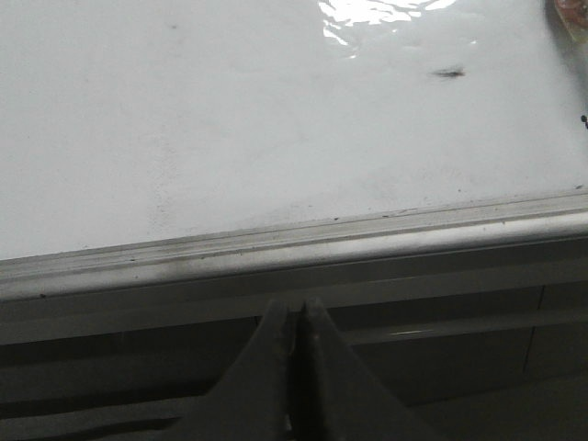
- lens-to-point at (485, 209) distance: 19.8 centimetres
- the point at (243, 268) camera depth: 20.3 centimetres
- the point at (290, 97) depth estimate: 20.9 centimetres
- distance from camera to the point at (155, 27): 21.5 centimetres
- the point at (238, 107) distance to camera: 21.1 centimetres
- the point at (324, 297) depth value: 20.2 centimetres
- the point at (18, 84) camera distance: 21.9 centimetres
